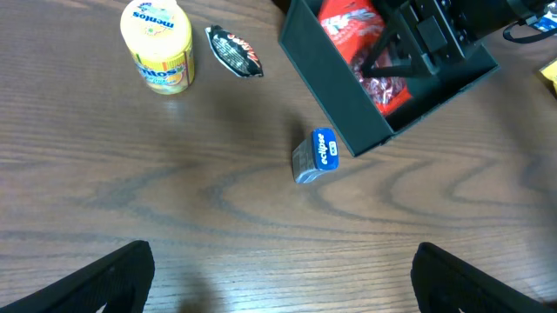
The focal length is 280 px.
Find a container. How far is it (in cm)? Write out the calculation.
Position in the image: (155, 25)
Opposite edges: (128, 49), (192, 44)
Apparent size = √((192 - 128)² + (49 - 44)²) = 64 px
Actual size ≈ 5.2 cm
Depth = focal length × actual size / apparent size = 280 × 5.2 / 64 = 22.8 cm
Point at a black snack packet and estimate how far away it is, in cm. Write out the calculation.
Position in the image: (232, 50)
Opposite edges: (206, 28), (260, 75)
Apparent size = √((260 - 206)² + (75 - 28)²) = 72 px
Actual size ≈ 8.3 cm
Depth = focal length × actual size / apparent size = 280 × 8.3 / 72 = 32.3 cm
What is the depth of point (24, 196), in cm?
25.7
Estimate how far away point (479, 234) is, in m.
0.367
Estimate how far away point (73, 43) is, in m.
0.302
